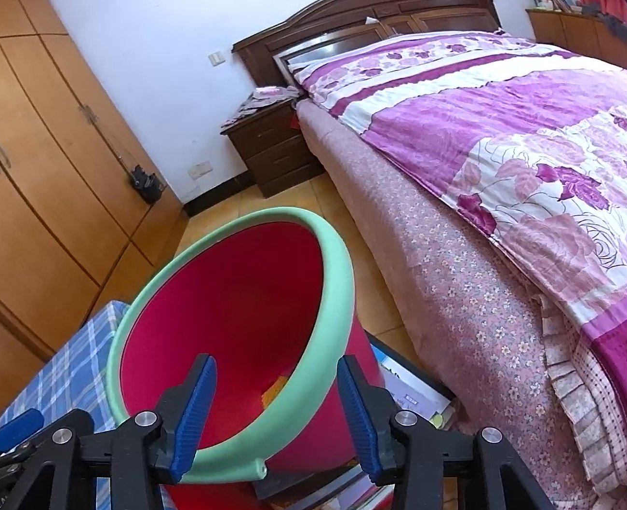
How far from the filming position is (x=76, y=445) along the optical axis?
49mm

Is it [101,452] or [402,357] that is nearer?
[101,452]

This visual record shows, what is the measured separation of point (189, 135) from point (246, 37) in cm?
79.7

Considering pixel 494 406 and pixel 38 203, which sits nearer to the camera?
pixel 494 406

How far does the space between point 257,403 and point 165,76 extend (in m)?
2.060

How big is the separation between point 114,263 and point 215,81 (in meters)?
1.333

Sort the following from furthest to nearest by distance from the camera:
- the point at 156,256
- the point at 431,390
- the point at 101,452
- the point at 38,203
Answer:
the point at 156,256
the point at 38,203
the point at 431,390
the point at 101,452

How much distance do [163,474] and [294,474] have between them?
1.172ft

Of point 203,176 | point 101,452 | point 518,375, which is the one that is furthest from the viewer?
point 203,176

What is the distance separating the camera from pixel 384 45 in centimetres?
144.0

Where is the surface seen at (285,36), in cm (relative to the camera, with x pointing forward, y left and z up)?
(153.4, 13.1, 141.1)

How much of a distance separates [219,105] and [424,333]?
1.941m

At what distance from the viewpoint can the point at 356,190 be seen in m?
0.674

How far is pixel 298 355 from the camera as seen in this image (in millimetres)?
409

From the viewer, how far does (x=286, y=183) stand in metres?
1.815

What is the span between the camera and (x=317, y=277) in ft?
0.966

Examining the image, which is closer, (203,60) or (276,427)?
(276,427)

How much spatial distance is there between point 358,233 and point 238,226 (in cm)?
96.6

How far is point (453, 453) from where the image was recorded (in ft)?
0.205

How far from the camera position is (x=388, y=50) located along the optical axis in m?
1.415

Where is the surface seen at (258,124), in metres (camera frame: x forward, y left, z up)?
(1.582, 0.299, 0.755)

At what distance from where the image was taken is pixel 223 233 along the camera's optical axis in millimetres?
312

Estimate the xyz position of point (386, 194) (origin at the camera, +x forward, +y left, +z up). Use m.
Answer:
(0.524, -0.133, 0.110)
